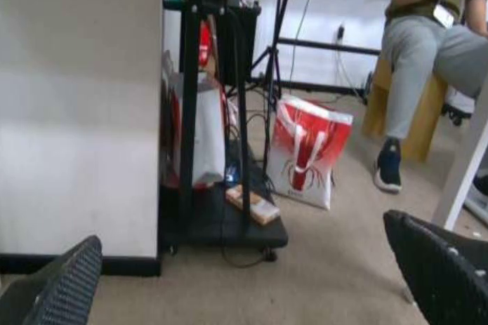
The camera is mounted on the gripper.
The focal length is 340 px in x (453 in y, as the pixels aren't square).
Q1. Can you tell how far the bag located at (311, 133) is from the camera, in m?
A1. 1.32 m

Q2. Determine the physical width of the bag located at (311, 133). Answer in m.
A2. 0.26 m

